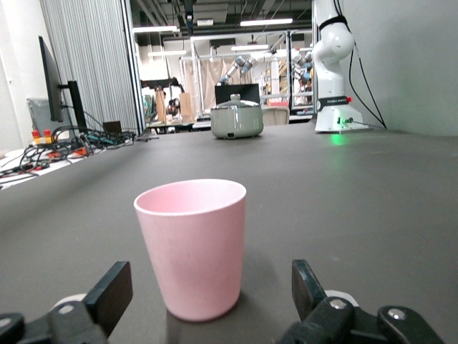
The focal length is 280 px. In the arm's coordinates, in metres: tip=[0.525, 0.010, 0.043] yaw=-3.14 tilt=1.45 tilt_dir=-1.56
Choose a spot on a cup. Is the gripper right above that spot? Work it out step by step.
Cup: at (192, 246)
Spot straight below the gripper: (214, 279)
Error right in the picture ≈ -0.011 m
Error up in the picture ≈ 0.004 m
Picture right, in the arm's axes = (cos(yaw), sin(yaw)) = (cos(-3.14), sin(-3.14)) = (-1.000, -0.002)
Picture up, in the arm's axes = (-sin(yaw), cos(yaw)) = (0.002, -1.000)
Move = error right × picture right + error up × picture up = -0.011 × (-1.000, -0.002) + 0.004 × (0.002, -1.000) = (0.011, -0.004) m
New position = tip + move = (0.525, 0.010) + (0.011, -0.004) = (0.536, 0.006) m
Length of the move = √(0.011² + (-0.004)²) = 0.012 m
Lined up (within 0.02 m)? 0.012 < 0.02, so yes
